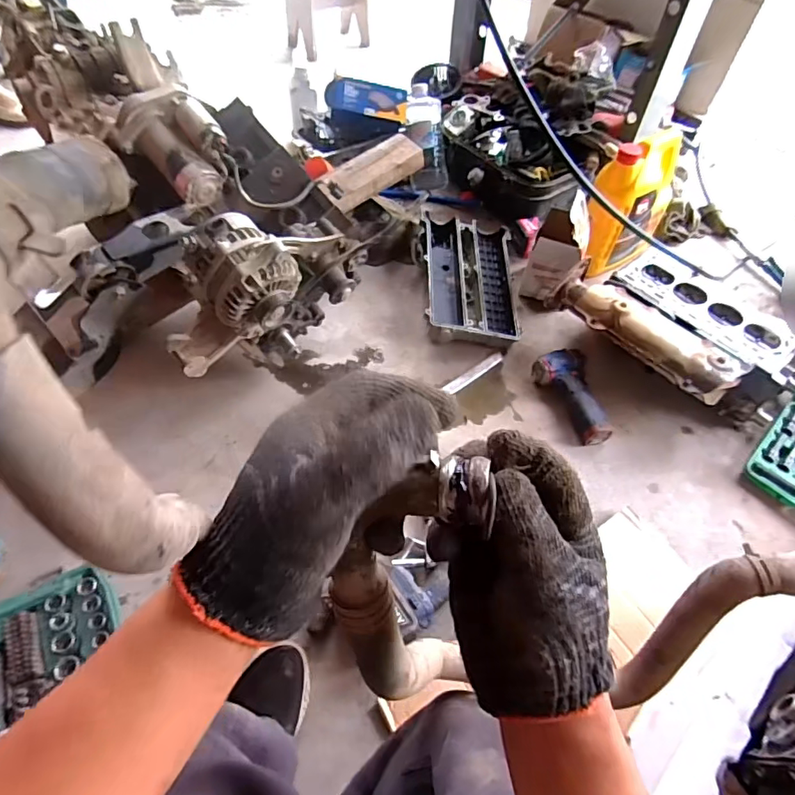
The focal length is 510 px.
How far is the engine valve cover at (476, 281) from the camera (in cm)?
116.7
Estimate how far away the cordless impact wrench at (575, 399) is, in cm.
101.0
